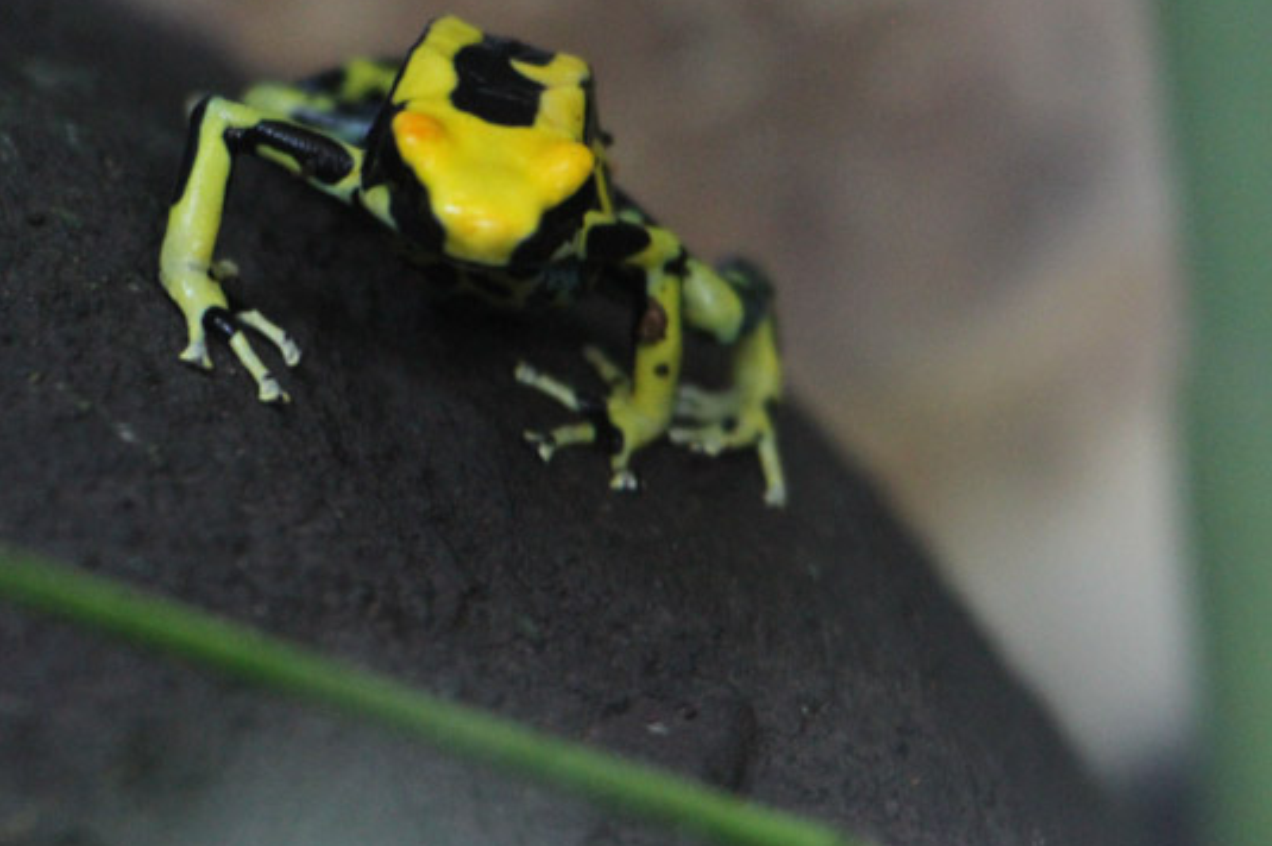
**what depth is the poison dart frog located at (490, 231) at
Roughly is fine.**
Looks like 14cm.

